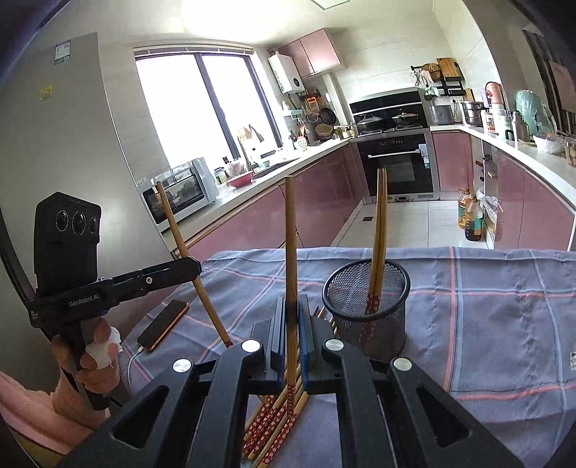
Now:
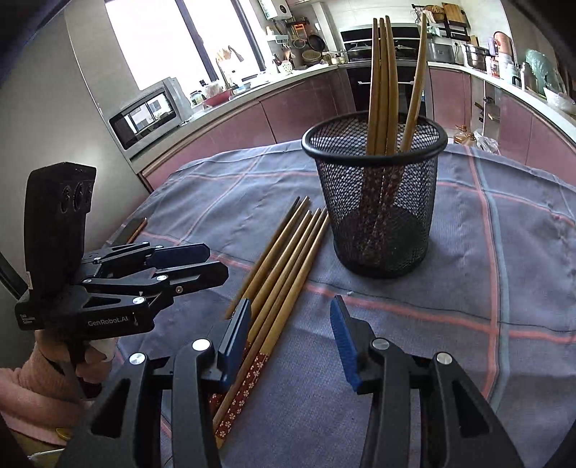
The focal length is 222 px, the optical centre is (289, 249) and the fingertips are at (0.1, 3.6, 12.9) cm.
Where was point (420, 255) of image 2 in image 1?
[396, 353]
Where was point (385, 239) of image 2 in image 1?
[370, 348]
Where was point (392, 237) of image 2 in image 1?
[375, 346]
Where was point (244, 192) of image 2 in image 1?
[276, 297]
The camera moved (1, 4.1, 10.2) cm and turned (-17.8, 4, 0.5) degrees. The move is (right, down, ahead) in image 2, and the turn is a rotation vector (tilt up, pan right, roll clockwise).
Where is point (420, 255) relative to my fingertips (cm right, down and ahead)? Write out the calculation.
Same point in image 1: (396, 353)
Lens distortion: too large to triangulate
Depth by eye ≈ 14.2 cm
Right of the camera ≈ 9.6 cm
Down from the camera ≈ 0.5 cm
Offset = (right, down, depth) − fingertips = (9.6, 0.5, 14.2) − (0.1, 3.6, 12.9) = (9.5, -3.1, 1.3) cm
Is that point where the fingertips would close? no
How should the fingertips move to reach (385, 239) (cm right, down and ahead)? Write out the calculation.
Same point in image 1: (370, 348)
Lens distortion: too large to triangulate
Depth by eye ≈ 12.8 cm
Right of the camera ≈ 5.9 cm
Down from the camera ≈ -0.6 cm
Offset = (right, down, depth) − fingertips = (5.9, -0.6, 12.8) − (0.1, 3.6, 12.9) = (5.8, -4.2, -0.1) cm
Is that point where the fingertips would close? no
